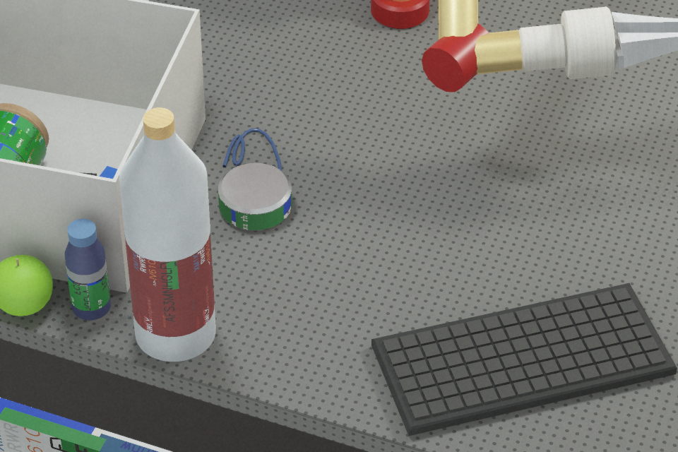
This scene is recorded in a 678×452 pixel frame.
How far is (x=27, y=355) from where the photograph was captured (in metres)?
3.203

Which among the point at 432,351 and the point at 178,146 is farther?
the point at 432,351

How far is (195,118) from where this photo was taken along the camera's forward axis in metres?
2.194

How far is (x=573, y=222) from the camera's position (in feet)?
6.965

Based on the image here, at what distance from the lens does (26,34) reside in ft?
7.258

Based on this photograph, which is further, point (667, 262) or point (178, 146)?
point (667, 262)

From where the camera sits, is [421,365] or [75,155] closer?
[421,365]

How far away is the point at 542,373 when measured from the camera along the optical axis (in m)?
1.938

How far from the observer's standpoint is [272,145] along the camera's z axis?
2205 millimetres

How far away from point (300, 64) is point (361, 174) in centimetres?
21.6

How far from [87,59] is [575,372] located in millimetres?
717

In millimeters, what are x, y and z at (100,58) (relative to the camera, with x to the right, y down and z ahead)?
(-288, -203, 2210)

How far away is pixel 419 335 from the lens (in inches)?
77.75

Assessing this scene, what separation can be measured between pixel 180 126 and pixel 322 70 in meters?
0.255

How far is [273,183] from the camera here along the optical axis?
2.114 m

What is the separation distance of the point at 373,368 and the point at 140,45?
50.6 cm

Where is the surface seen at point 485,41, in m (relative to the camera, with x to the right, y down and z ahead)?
(0.165, -0.208, 2.066)

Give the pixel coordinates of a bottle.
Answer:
(168,243)
